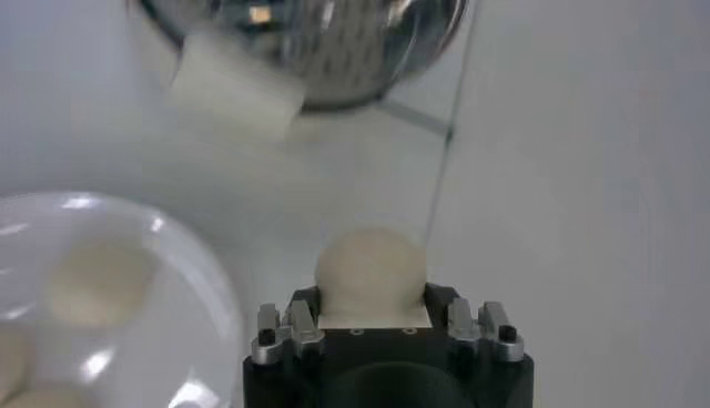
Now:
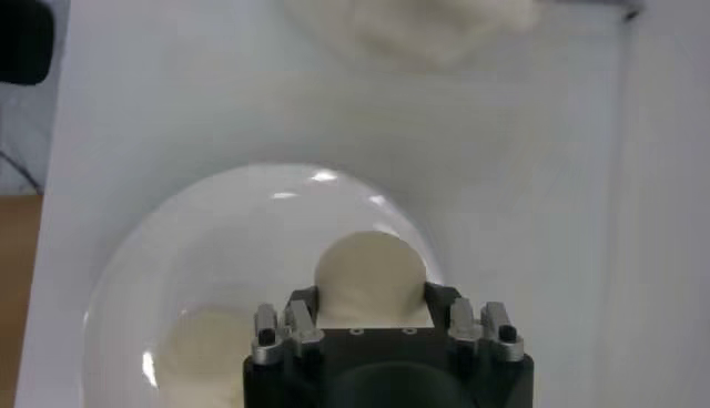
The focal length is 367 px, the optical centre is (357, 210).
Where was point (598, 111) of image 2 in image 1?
[420, 199]
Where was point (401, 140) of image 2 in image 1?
[236, 192]
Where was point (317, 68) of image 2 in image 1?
[170, 116]
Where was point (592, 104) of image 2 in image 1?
[416, 193]
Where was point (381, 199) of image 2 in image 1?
[199, 239]
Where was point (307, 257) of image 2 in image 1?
[116, 282]
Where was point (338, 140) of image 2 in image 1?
[176, 181]
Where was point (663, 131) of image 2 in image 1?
[470, 224]
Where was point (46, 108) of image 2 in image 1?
out of view
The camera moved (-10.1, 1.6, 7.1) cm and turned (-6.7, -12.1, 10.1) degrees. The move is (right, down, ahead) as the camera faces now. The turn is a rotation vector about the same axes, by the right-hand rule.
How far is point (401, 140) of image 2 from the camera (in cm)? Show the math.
Match in image 1: (236, 192)
Lens distortion: small
Without the rotation = (236, 192) rotated by (6.7, 12.1, -10.1) degrees = (312, 165)
Disparity in x = 312 − 401 = -89 px
Pixels from centre = 312 − 357 = -45 px
Depth = (focal length × move right − pixels from centre × move ahead) ÷ disparity = (367 × (-10.1) − (-45) × 7.1) ÷ (-89) = (-3706.7 − (-319.5)) ÷ (-89) = -3387.2 ÷ (-89) = 38.1 cm
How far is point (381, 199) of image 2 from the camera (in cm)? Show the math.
Match in image 1: (199, 239)
Lens distortion: small
Without the rotation = (199, 239) rotated by (6.7, 12.1, -10.1) degrees = (288, 214)
Disparity in x = 288 − 381 = -93 px
Pixels from centre = 288 − 357 = -69 px
Depth = (focal length × move right − pixels from centre × move ahead) ÷ disparity = (367 × (-10.1) − (-69) × 7.1) ÷ (-93) = (-3706.7 − (-489.9)) ÷ (-93) = -3216.8 ÷ (-93) = 34.6 cm
